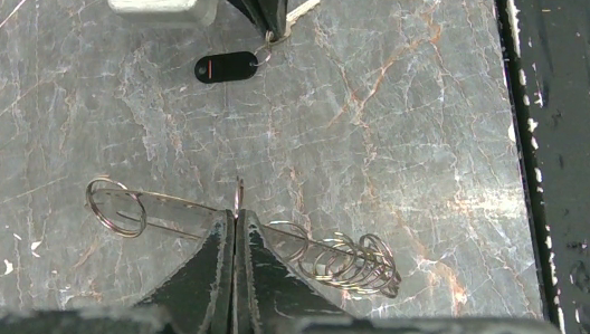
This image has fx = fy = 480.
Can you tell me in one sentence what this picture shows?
A dark gripper is at a coiled metal wire piece with rings, above a grey marble-patterned surface with a small black tag near the top.
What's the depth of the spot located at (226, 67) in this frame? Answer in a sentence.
I'd estimate 0.356 meters.
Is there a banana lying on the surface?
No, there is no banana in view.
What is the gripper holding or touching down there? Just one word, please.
Wire
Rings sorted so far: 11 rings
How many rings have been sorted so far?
So far, 11 rings have been sorted.
